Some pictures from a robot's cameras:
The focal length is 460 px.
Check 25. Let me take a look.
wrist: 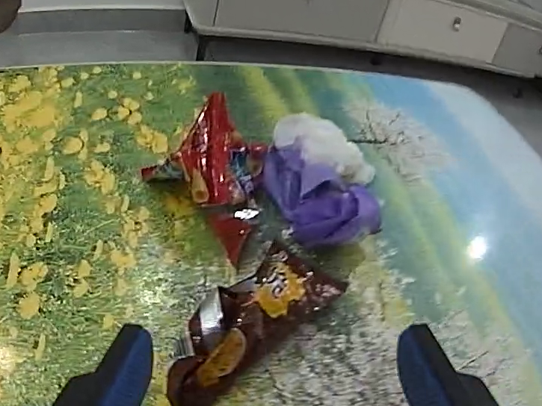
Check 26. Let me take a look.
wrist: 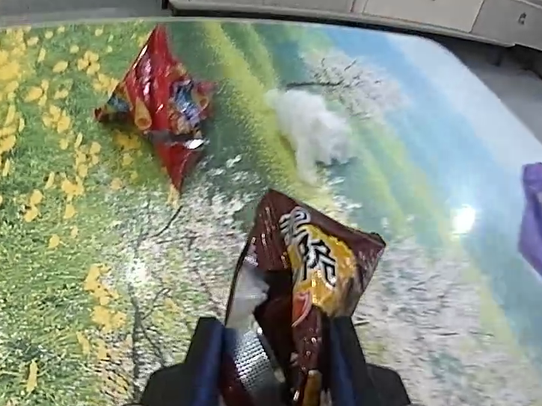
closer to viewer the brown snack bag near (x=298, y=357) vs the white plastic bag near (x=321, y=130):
brown snack bag
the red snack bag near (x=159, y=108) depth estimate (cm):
25.2
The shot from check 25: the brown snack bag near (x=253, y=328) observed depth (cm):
20.0
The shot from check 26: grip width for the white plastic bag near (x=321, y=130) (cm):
3.9
